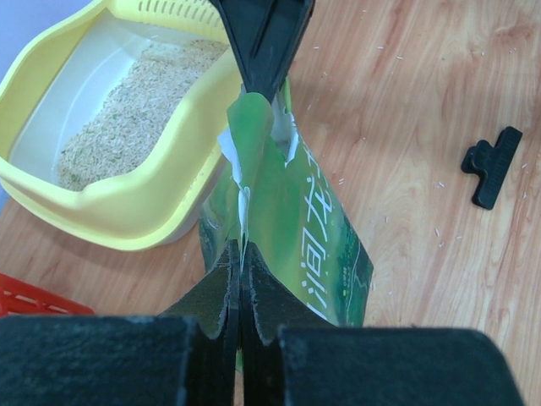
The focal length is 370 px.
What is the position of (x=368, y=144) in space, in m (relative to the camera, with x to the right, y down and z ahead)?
(0.120, -0.072, 0.458)

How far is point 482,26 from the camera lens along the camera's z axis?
1.606ft

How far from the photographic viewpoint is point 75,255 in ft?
1.54

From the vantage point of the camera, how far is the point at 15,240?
19.40 inches

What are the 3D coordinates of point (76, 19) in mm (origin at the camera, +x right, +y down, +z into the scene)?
(-245, -233, 444)

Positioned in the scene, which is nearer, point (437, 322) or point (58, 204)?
point (58, 204)

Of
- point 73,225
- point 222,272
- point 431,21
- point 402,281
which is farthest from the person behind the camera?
point 431,21

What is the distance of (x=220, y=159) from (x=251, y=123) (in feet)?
0.75

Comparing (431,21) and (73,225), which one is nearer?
(73,225)

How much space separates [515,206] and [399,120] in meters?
0.16

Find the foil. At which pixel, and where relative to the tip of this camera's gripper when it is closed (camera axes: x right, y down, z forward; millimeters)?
(241,250), offset (2, -2, -17)

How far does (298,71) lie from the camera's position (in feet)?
1.68

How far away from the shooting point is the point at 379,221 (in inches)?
16.69

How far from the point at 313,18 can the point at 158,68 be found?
24.1cm

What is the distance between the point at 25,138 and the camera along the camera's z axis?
44.7 cm

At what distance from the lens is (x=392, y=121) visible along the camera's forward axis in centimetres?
46.4

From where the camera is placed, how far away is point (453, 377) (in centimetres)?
3.2

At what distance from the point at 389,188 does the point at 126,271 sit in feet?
1.11
